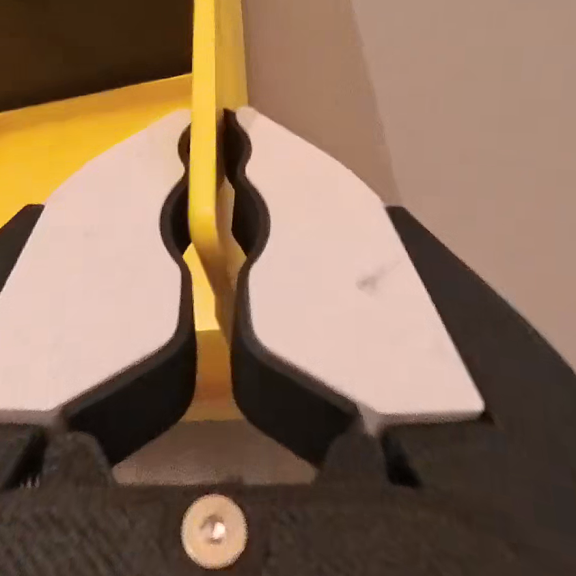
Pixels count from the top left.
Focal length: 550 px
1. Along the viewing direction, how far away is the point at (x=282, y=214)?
3.7 inches or so.
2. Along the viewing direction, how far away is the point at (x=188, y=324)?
3.0 inches or so.
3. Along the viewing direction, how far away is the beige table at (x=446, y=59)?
9.2 inches or so.
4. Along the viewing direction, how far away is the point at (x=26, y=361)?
2.7 inches or so.
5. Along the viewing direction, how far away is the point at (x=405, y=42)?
9.5 inches or so.
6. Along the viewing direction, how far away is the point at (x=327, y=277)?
3.4 inches or so.
